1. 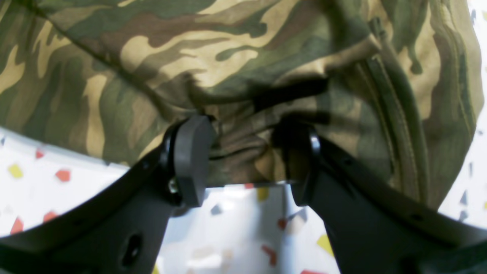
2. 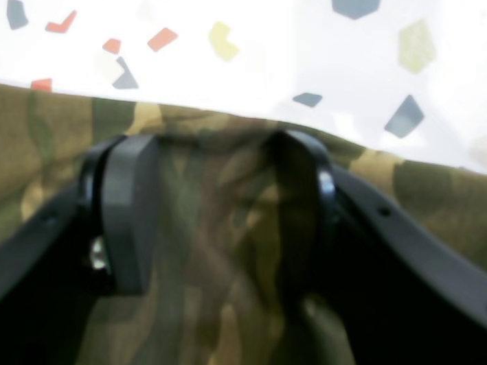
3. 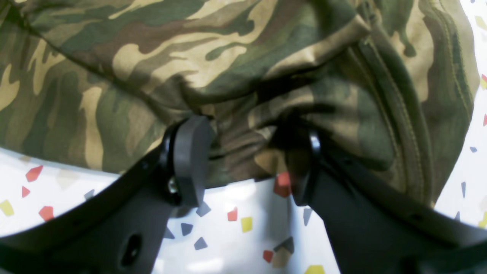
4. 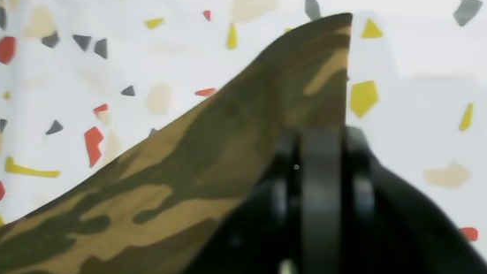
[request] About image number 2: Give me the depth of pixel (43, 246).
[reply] 70 millimetres.
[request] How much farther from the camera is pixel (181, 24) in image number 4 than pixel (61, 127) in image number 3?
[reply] 101 millimetres.
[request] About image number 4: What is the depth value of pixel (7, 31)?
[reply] 244 millimetres.
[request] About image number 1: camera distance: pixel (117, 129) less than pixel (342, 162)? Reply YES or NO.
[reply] NO.
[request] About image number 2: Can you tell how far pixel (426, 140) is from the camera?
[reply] 134 millimetres.
